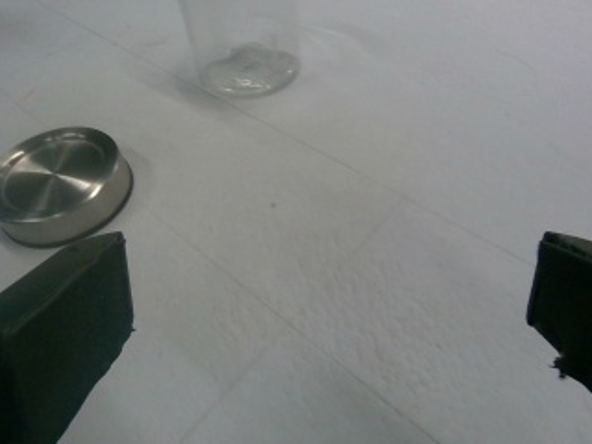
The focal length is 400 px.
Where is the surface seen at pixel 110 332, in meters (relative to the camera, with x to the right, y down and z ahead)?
(-0.035, 0.021, 0.076)

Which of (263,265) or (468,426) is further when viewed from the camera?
(263,265)

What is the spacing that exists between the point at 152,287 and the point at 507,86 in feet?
0.847

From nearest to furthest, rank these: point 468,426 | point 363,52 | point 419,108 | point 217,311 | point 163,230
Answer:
1. point 468,426
2. point 217,311
3. point 163,230
4. point 419,108
5. point 363,52

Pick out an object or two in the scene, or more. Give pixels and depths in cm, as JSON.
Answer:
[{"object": "lid", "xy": [56, 185], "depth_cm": 20.6}]

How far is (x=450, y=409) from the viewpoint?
150 mm

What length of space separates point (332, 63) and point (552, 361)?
0.769 ft

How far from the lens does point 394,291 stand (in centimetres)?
18.1

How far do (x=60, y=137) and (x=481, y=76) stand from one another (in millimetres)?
275

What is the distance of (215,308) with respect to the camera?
7.07 inches

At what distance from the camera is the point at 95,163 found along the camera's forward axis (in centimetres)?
21.4

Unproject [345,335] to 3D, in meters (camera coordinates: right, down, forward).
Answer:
(0.021, 0.048, 0.169)

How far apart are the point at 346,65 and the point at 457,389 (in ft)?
0.753

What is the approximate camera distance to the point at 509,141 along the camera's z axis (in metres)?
0.239

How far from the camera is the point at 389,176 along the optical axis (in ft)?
0.736

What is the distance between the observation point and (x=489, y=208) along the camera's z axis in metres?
0.208

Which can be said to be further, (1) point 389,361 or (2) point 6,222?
(2) point 6,222

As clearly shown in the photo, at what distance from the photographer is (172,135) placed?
25.4 centimetres
